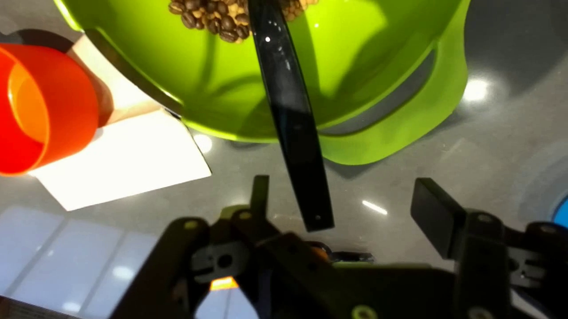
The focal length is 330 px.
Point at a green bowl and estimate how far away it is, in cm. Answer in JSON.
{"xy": [355, 151], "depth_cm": 19.2}
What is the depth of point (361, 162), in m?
0.199
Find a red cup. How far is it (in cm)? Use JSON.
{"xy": [67, 111], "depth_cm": 21.6}
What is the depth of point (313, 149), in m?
0.174
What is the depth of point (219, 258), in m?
0.114
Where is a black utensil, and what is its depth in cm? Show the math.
Location: (295, 119)
Endpoints: (273, 118), (311, 108)
Apparent span = √((311 - 273)² + (118 - 108)²) = 39 px
Real span ≈ 2.1 cm
Distance from the camera = focal length · real span / apparent span = 330 · 2.1 / 39 = 17.8 cm
